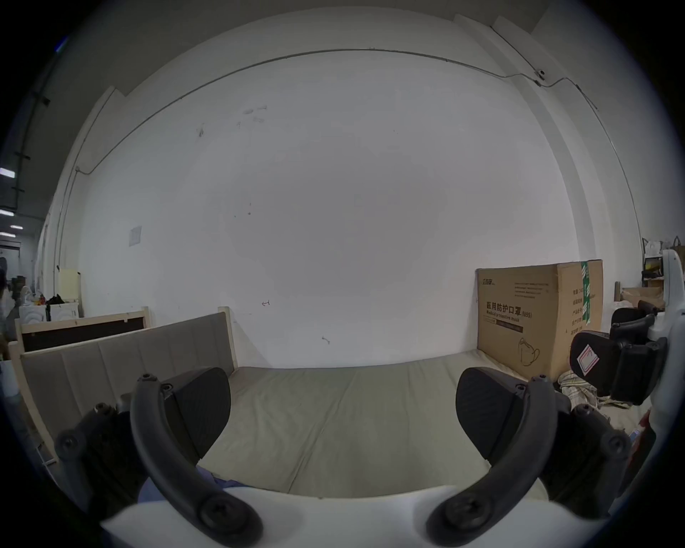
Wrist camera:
less depth (the point at column 322, row 402 vs the point at column 219, row 134) = point at column 322, row 402
the point at column 431, row 151 observed depth (metres) = 1.071
estimated depth of the point at column 245, row 121 (metres) = 1.134
the point at column 187, row 214 distance to camera (metres) = 1.135
sensor-to-point at column 360, row 159 distance (metres) = 1.093
the point at column 187, row 214–the point at column 219, row 134 distance (metres) = 0.687
